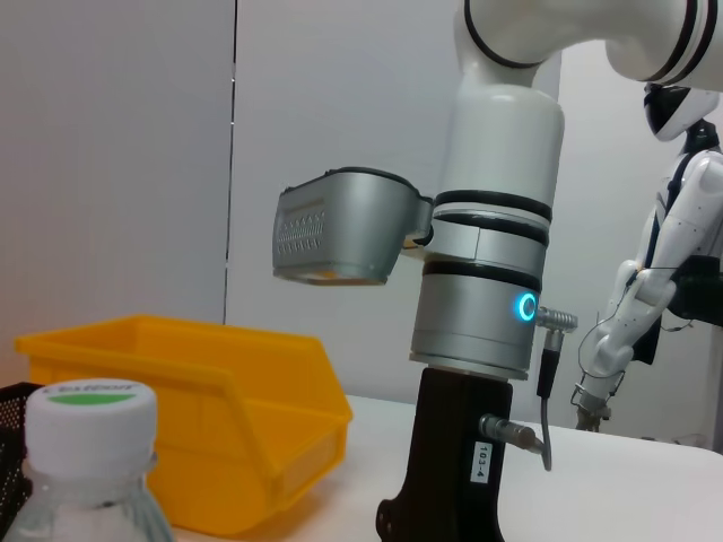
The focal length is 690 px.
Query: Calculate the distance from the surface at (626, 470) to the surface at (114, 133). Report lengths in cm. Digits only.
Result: 58.2
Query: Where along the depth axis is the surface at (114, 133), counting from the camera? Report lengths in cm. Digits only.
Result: 67.5
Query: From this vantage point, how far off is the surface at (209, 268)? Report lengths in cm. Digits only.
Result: 85.8
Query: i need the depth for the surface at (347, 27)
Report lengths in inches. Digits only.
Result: 33.0
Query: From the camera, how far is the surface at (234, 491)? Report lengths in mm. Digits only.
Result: 449
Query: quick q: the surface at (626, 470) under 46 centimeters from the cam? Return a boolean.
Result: False
